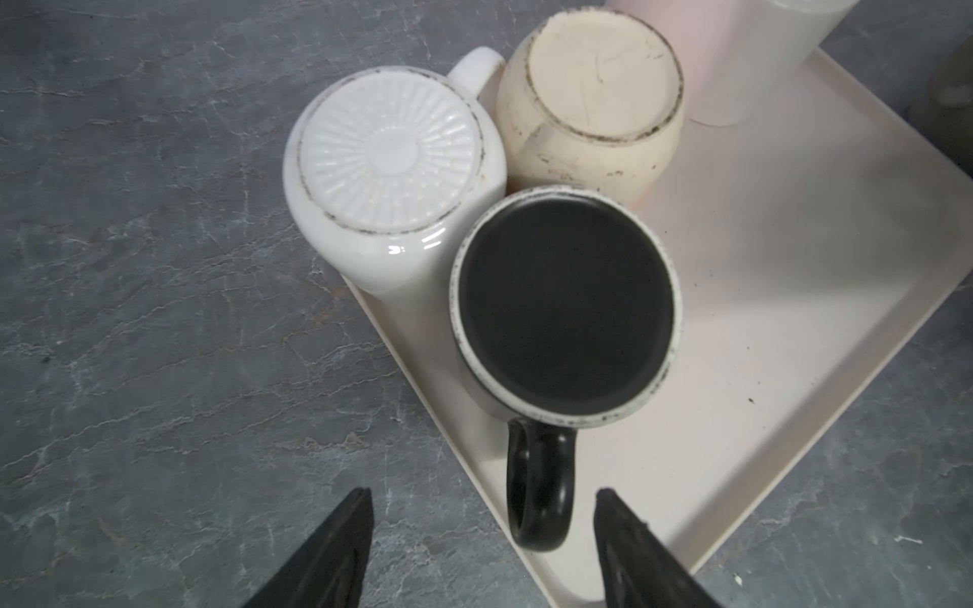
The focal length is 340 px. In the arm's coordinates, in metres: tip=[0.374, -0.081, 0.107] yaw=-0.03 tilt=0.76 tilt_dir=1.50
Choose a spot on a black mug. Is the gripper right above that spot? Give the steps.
Black mug: pixel (565, 305)
Where the gripper would land: (473, 463)
Offset right in the image ≈ 0.029 m
Offset up in the image ≈ 0.056 m
Image right, in the arm's axes = (cos(yaw), sin(yaw)) = (cos(-0.03), sin(-0.03)) = (1.000, -0.030)
Image up, in the arm's axes = (-sin(yaw), cos(yaw)) = (0.030, 1.000)
Move = offset right × image right + offset up × image up = 0.029 × (1.000, -0.030) + 0.056 × (0.030, 1.000) = (0.031, 0.055) m
Goal = tip + move = (0.374, -0.081) + (0.031, 0.055) = (0.405, -0.026) m
Distance to move = √(0.031² + 0.055²) = 0.063 m
Lined up (within 0.02 m)? 0.063 ≥ 0.02, so no
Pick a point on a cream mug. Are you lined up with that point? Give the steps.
Cream mug: pixel (589, 96)
Where the gripper would land: (473, 463)
Offset right in the image ≈ 0.046 m
Offset up in the image ≈ 0.140 m
Image right, in the arm's axes = (cos(yaw), sin(yaw)) = (cos(-0.03), sin(-0.03)) = (1.000, -0.030)
Image up, in the arm's axes = (-sin(yaw), cos(yaw)) = (0.030, 1.000)
Move = offset right × image right + offset up × image up = 0.046 × (1.000, -0.030) + 0.140 × (0.030, 1.000) = (0.050, 0.139) m
Goal = tip + move = (0.374, -0.081) + (0.050, 0.139) = (0.424, 0.058) m
Distance to move = √(0.050² + 0.139²) = 0.148 m
Lined up (within 0.02 m)? 0.148 ≥ 0.02, so no
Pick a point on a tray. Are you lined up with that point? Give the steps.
Tray: pixel (809, 212)
Where the gripper would land: (473, 463)
Offset right in the image ≈ 0.235 m
Offset up in the image ≈ 0.150 m
Image right, in the arm's axes = (cos(yaw), sin(yaw)) = (cos(-0.03), sin(-0.03)) = (1.000, -0.030)
Image up, in the arm's axes = (-sin(yaw), cos(yaw)) = (0.030, 1.000)
Move = offset right × image right + offset up × image up = 0.235 × (1.000, -0.030) + 0.150 × (0.030, 1.000) = (0.239, 0.143) m
Goal = tip + move = (0.374, -0.081) + (0.239, 0.143) = (0.613, 0.062) m
Distance to move = √(0.239² + 0.143²) = 0.279 m
Lined up (within 0.02 m)? 0.279 ≥ 0.02, so no
